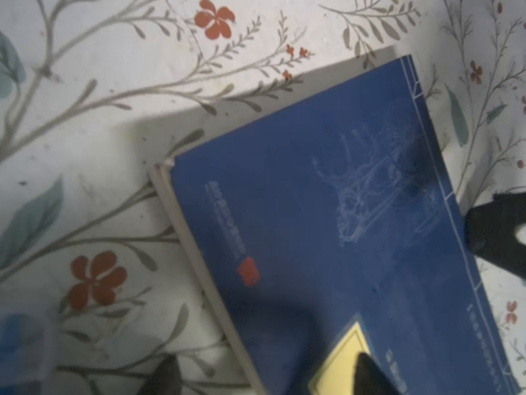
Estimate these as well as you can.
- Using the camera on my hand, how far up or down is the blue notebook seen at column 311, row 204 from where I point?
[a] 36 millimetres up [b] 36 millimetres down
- [a] 36 millimetres up
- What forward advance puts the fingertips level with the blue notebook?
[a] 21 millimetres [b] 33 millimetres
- [b] 33 millimetres
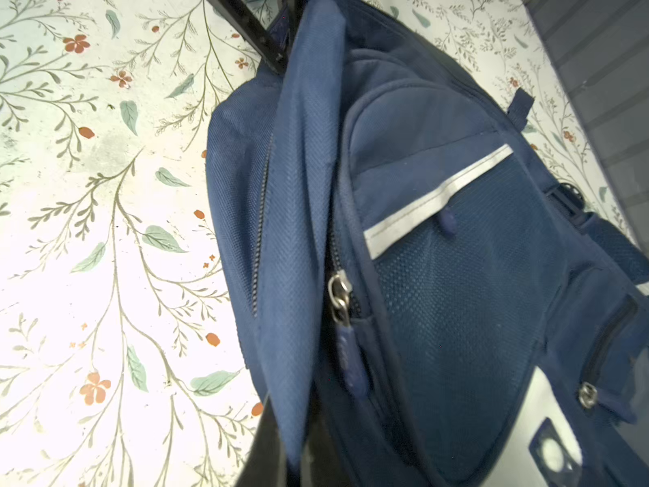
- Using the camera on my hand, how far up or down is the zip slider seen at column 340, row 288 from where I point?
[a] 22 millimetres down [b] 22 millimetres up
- [b] 22 millimetres up
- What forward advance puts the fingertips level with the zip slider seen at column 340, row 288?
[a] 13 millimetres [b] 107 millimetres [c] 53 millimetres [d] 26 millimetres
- [d] 26 millimetres
